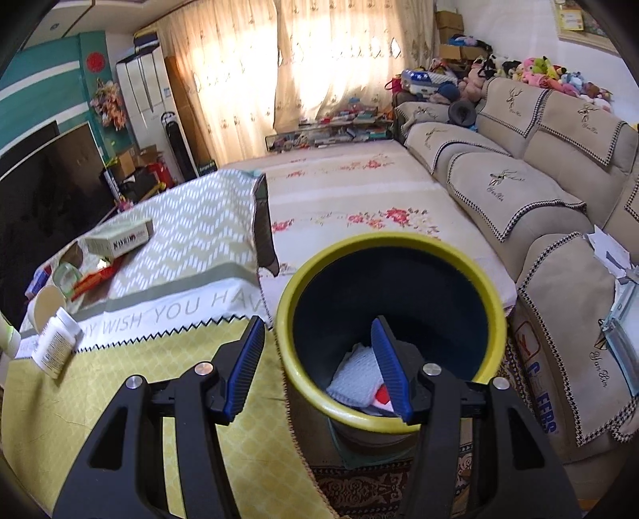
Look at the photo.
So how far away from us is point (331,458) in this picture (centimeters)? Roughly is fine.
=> roughly 59 centimeters
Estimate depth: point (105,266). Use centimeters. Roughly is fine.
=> roughly 25 centimeters
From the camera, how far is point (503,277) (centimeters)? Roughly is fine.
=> roughly 75 centimeters
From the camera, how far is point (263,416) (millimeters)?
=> roughly 136 millimeters
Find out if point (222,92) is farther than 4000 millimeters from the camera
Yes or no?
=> no
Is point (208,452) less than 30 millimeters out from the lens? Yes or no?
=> no
